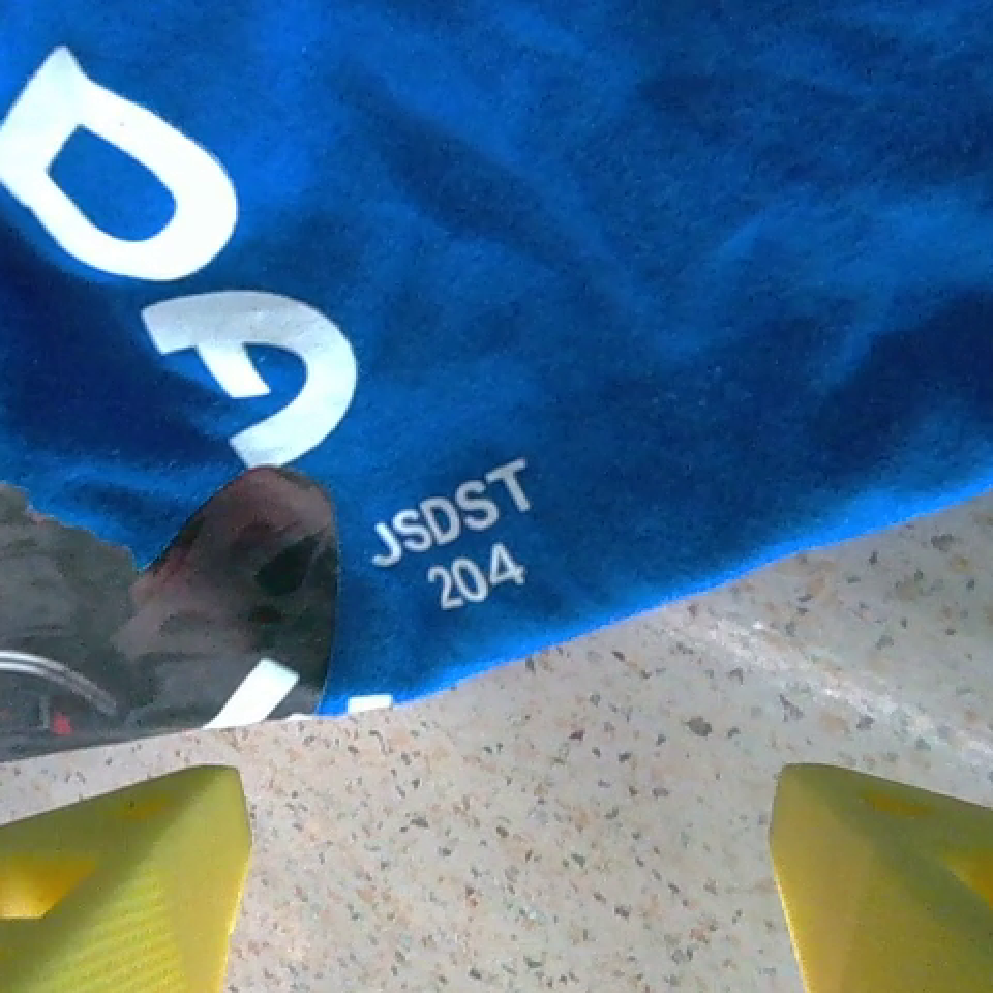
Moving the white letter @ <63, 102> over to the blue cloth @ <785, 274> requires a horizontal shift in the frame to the right.
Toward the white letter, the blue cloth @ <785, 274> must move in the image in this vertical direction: up.
